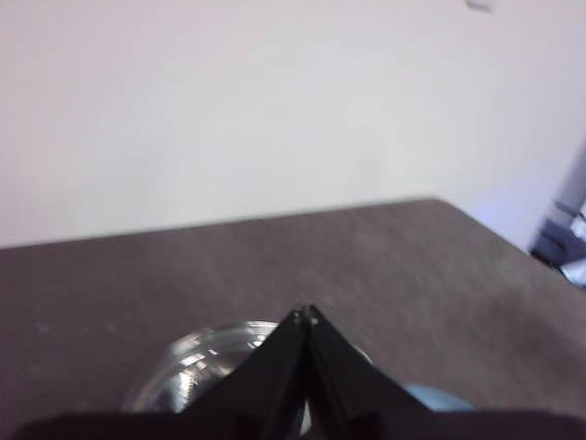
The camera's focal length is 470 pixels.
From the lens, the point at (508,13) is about 105.8 centimetres away.
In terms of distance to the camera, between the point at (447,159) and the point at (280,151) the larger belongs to the point at (447,159).
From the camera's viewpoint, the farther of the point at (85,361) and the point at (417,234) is the point at (417,234).
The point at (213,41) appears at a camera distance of 76.0 centimetres.
